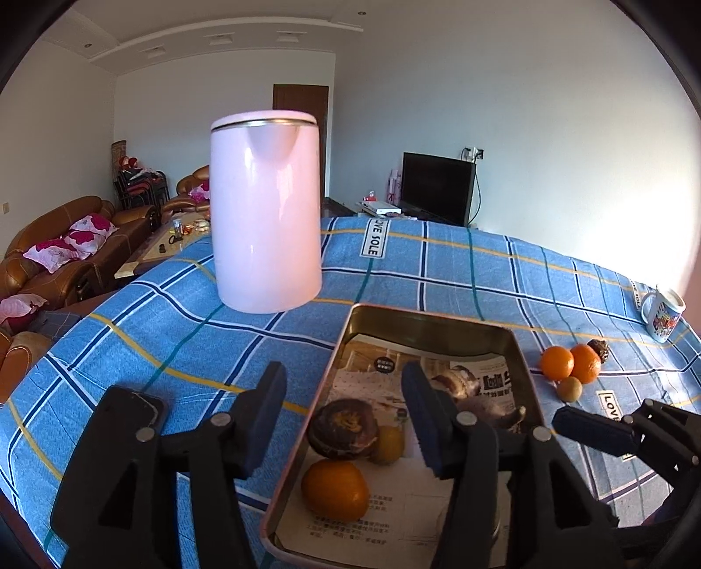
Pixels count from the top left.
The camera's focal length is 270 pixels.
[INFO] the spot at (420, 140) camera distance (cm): 192.8
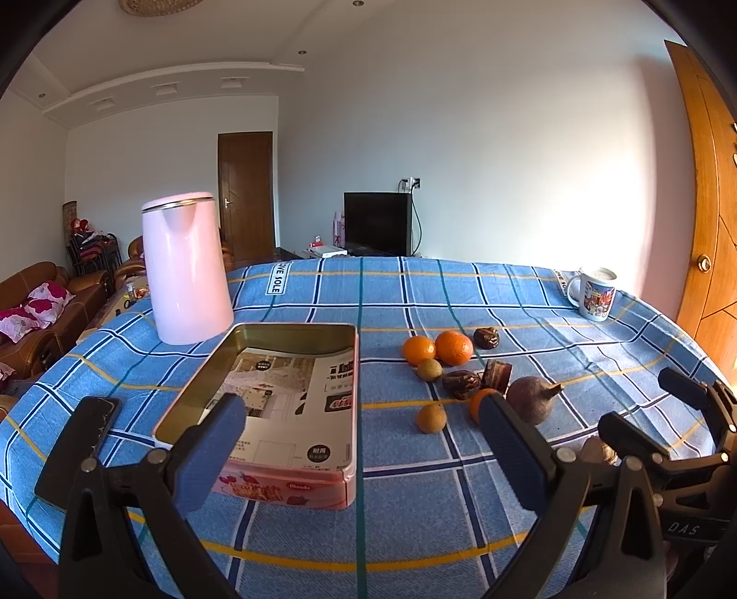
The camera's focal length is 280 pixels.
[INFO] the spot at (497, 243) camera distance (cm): 137.9
